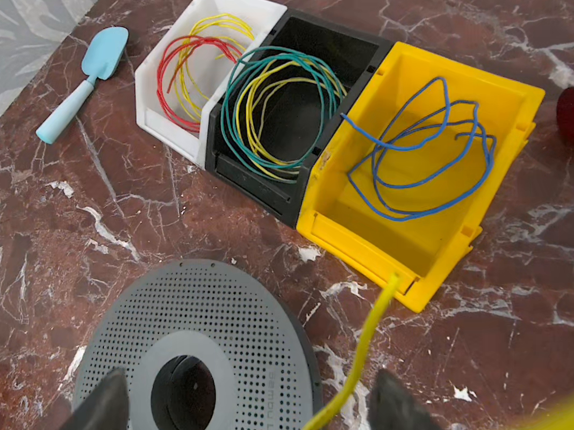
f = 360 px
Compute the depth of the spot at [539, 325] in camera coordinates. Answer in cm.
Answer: roughly 31.8 cm
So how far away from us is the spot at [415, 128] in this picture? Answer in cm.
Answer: roughly 37.1 cm
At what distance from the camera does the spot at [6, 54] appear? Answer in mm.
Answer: roughly 554 mm
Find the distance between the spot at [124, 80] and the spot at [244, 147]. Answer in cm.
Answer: roughly 28.1 cm
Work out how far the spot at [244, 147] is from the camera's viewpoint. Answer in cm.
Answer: roughly 34.7 cm
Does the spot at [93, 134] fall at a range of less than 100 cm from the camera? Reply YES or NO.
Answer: YES
